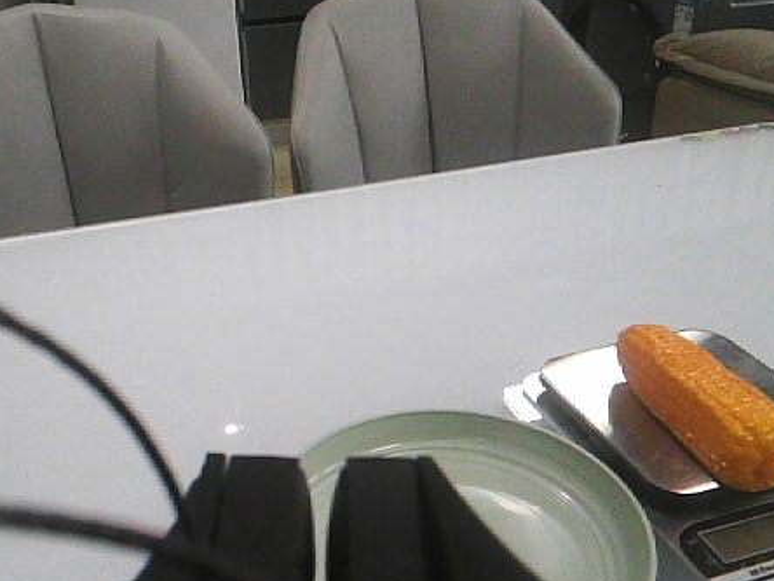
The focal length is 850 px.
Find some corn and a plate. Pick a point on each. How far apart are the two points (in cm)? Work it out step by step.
Corn: pixel (745, 438), depth ≈ 42.7 cm
Plate: pixel (551, 501), depth ≈ 48.3 cm
Offset in the image plane ≈ 9.2 cm
Depth offset = 48.3 − 42.7 = 5.6 cm
Total distance = √(offset in the image plane² + depth offset²) = √(9.2² + 5.6²) = 10.8 cm
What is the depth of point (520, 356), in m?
0.638
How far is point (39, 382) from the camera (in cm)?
64.4
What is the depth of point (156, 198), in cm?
116.2
